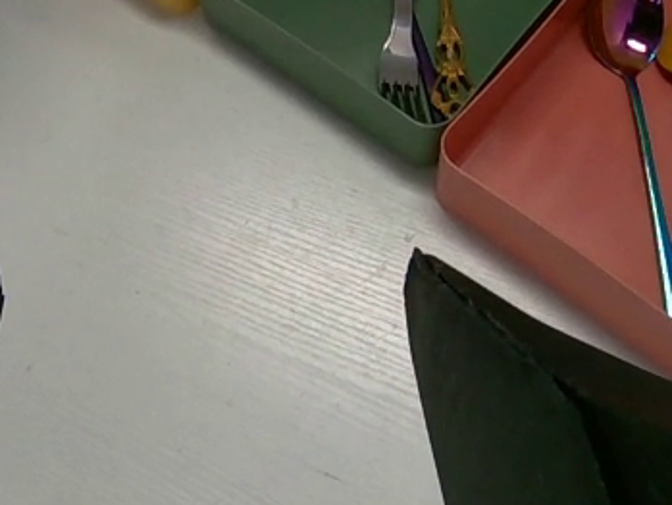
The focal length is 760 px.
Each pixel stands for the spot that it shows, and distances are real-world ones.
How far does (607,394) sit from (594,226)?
34.0cm

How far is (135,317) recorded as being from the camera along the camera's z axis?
40.7 centimetres

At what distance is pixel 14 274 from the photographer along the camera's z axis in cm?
41.7

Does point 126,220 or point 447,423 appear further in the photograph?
point 126,220

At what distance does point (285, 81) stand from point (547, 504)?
380 mm

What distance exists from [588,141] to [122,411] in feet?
0.94

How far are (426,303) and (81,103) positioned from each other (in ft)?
1.20

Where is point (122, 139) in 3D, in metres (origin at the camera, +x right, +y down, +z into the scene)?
(-0.128, -0.067, 0.438)

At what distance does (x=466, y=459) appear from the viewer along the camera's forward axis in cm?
11.9

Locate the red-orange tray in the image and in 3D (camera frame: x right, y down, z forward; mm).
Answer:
(542, 166), at (109, -47, 419)

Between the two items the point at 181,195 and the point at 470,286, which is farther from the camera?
the point at 181,195

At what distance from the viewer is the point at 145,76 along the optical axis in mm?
449

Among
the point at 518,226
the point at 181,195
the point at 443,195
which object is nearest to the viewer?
the point at 518,226

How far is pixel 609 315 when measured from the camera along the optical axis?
1.240 ft

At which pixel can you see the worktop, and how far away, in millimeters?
(99, 253), 419 millimeters

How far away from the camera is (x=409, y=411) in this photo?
38.9cm

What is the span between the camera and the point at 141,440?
0.39 metres

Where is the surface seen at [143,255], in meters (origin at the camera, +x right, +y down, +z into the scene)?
(-0.109, 0.002, 0.417)

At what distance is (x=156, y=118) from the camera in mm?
441
